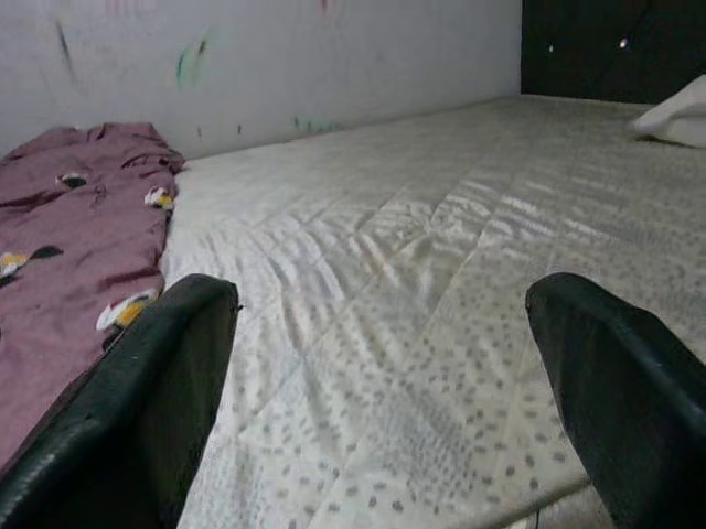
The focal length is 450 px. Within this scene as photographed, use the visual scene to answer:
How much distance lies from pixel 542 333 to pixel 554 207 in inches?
24.45

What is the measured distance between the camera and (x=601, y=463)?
7.9 cm

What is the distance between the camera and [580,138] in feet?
3.293

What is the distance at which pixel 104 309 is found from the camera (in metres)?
0.522

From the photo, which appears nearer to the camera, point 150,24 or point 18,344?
point 18,344

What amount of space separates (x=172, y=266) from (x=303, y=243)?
0.643 ft

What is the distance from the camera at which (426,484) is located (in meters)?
0.291

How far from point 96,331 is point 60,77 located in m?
1.016

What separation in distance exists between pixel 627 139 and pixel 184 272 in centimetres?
91.6

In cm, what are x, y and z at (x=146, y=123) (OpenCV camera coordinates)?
(-59.0, -38.3, 125.3)

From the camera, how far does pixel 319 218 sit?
0.749 meters

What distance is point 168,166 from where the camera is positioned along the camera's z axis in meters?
1.140

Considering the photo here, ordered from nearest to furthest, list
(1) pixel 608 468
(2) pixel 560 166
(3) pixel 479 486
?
1. (1) pixel 608 468
2. (3) pixel 479 486
3. (2) pixel 560 166

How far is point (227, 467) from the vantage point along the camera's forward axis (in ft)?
1.063

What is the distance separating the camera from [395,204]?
30.07 inches

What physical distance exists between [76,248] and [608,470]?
81.2cm

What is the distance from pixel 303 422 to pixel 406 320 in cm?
15.5

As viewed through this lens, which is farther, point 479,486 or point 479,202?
point 479,202

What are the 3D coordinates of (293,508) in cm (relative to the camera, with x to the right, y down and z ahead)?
(-4.1, 16.0, 28.9)

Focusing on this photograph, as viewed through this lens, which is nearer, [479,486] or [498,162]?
[479,486]

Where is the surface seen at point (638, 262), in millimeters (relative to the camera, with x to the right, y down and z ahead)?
(310, 2, 496)

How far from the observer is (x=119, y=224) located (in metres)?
0.792

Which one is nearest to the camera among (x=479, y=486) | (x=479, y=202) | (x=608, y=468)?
(x=608, y=468)
